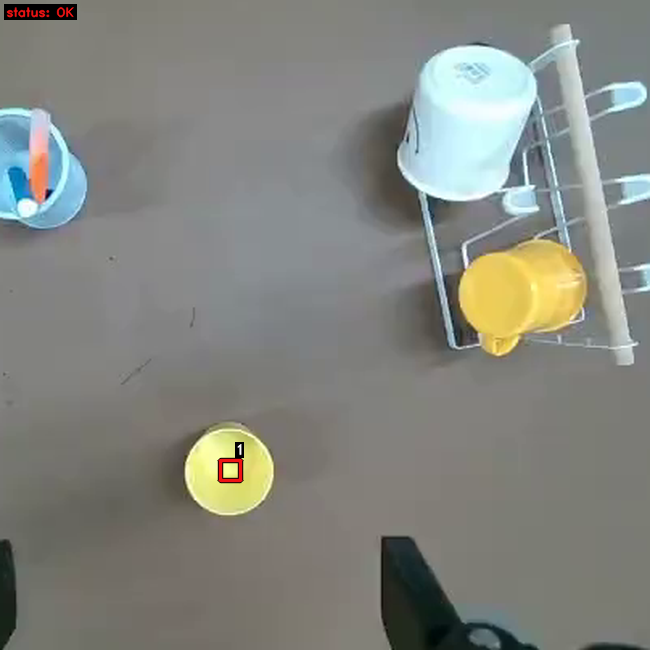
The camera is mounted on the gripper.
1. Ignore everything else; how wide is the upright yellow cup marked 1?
83 mm
